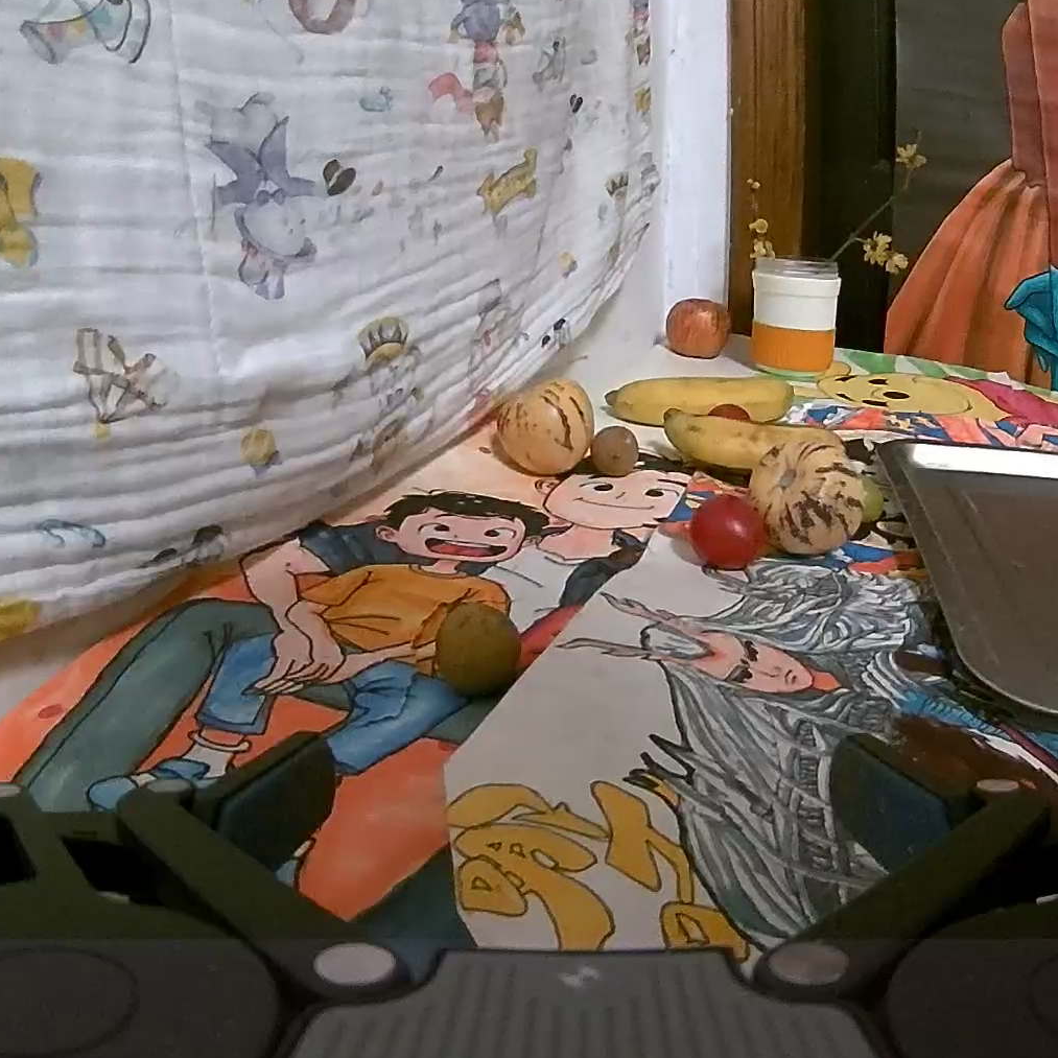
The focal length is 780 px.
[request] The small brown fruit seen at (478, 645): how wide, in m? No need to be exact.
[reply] It's about 0.03 m across.
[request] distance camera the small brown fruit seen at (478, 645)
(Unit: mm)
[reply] 235 mm.
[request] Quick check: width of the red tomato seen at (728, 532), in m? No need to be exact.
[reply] Around 0.03 m across.
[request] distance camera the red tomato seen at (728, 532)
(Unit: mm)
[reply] That's 318 mm.
